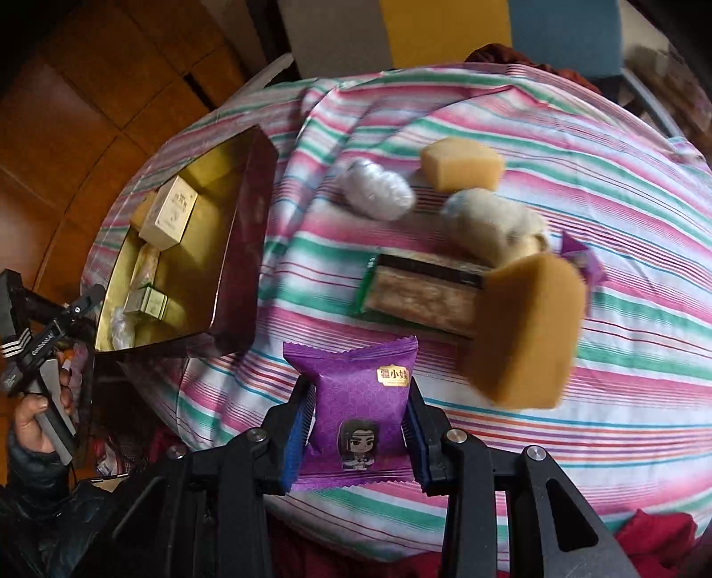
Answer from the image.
Determine the distance from the dark bar packet located at column 422, row 294 to the purple snack packet located at column 361, row 399. Use a full sentence.
=> The distance separating the dark bar packet located at column 422, row 294 and the purple snack packet located at column 361, row 399 is roughly 9.7 cm.
The spot at column 334, row 463 from the tray located at column 236, row 248, distance? Use a full sentence.
=> The straight-line distance between the spot at column 334, row 463 and the tray located at column 236, row 248 is 17.7 cm.
Say the depth of the tray located at column 236, row 248. Use a full sentence.
=> The distance from the camera to the tray located at column 236, row 248 is 20.1 cm.
Looking at this photo, what's the depth of the purple snack packet located at column 361, row 399? Use a full sentence.
=> The distance between the lens and the purple snack packet located at column 361, row 399 is 9.2 cm.
Say the depth of the white wrapped ball located at column 378, row 188. Use a full sentence.
=> The camera depth at the white wrapped ball located at column 378, row 188 is 19.4 cm.
How much distance lies between the white wrapped ball located at column 378, row 188 and the spot at column 361, row 157, point to point? Use a full sentence.
=> From the white wrapped ball located at column 378, row 188 to the spot at column 361, row 157 it is 7.8 cm.
What distance is the dark bar packet located at column 422, row 294 from the camera at? Use a full sentence.
=> The estimated depth of the dark bar packet located at column 422, row 294 from the camera is 17.0 cm.
